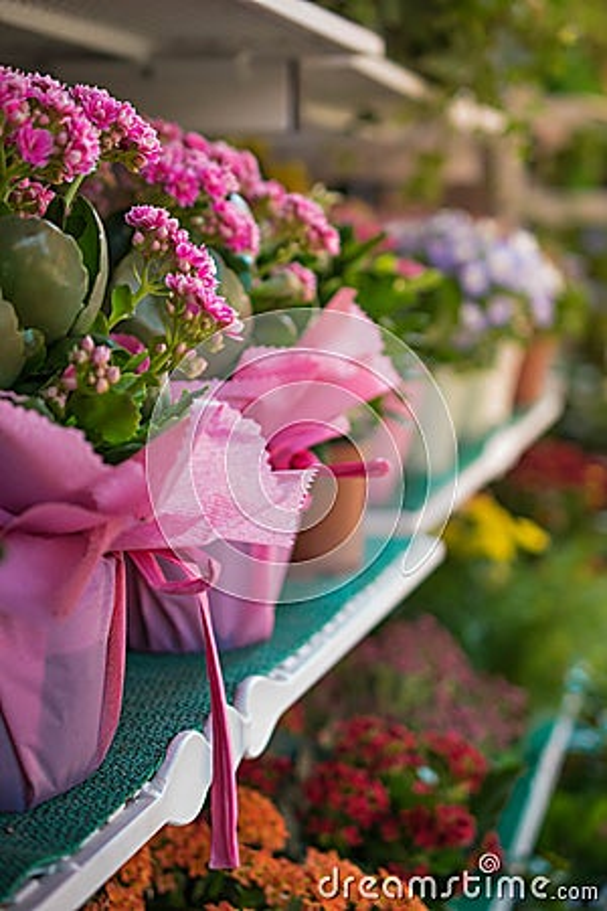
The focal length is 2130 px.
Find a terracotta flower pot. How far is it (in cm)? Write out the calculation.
Pixel: (332, 521)
Endpoints: (320, 573), (351, 444)
Size in pixels = √((351 - 320)² + (573 - 444)²) = 133 px
True size ≈ 8.8 cm
Distance = focal length · true size / size in pixels = 2130 · 8.8 / 133 = 140.9 cm
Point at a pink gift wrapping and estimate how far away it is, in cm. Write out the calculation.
Pixel: (223, 519)
Endpoints: (181, 650), (249, 420)
Size in pixels = √((249 - 181)² + (650 - 420)²) = 240 px
True size ≈ 13.5 cm
Distance = focal length · true size / size in pixels = 2130 · 13.5 / 240 = 119.8 cm
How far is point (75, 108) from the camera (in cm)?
114.2
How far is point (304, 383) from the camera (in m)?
1.32
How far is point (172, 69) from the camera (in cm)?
179.9
